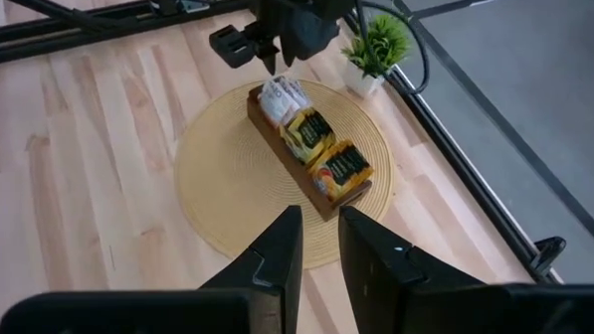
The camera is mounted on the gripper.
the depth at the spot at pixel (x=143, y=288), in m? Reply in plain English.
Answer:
The z-distance from the camera to the spot at pixel (x=143, y=288) is 0.445 m.
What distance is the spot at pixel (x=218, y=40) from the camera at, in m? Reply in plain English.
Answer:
From the viewpoint of this photo, the spot at pixel (x=218, y=40) is 0.387 m away.
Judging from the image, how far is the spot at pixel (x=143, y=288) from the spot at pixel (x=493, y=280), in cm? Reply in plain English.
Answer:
The spot at pixel (x=143, y=288) and the spot at pixel (x=493, y=280) sit about 51.8 cm from each other.
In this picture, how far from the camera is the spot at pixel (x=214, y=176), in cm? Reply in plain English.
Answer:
The spot at pixel (x=214, y=176) sits 53.2 cm from the camera.
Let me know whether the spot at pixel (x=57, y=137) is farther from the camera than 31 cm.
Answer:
Yes
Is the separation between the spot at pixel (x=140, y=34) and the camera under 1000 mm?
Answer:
Yes
